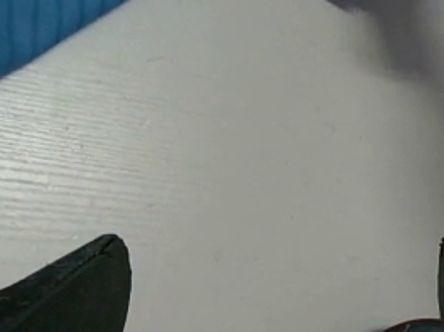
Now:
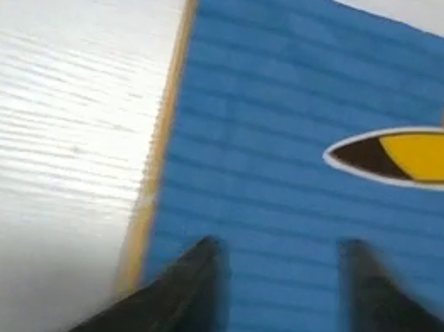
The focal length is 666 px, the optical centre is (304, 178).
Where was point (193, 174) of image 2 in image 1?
out of view
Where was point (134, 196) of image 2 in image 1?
out of view
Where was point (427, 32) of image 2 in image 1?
out of view
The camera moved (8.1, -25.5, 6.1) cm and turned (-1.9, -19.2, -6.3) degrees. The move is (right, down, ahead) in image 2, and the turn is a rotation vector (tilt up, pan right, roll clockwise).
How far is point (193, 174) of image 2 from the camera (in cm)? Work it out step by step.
Match in image 1: out of view, so can't triangulate
Depth by eye: about 31.1 cm
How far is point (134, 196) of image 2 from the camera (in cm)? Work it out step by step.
Match in image 1: out of view, so can't triangulate
Depth by eye: about 30.5 cm
